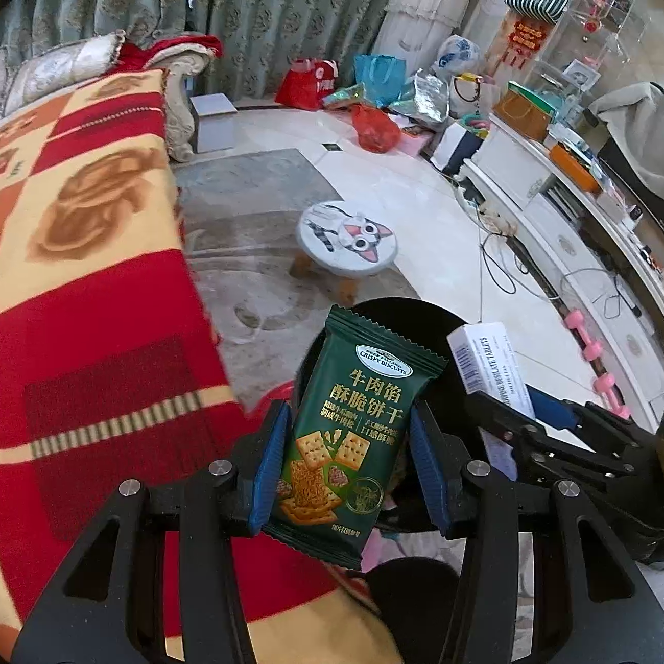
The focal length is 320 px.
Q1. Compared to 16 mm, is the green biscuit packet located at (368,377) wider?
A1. Yes

